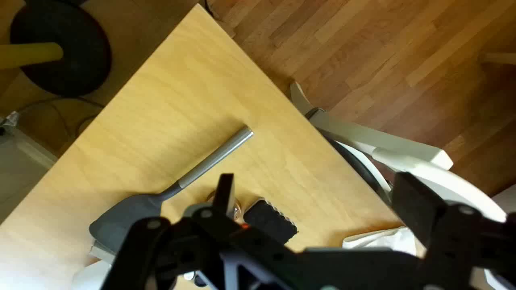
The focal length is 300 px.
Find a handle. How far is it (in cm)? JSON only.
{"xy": [242, 135], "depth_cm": 50.1}
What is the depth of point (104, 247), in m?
0.54
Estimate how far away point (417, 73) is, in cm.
121.7
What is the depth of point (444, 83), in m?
1.25
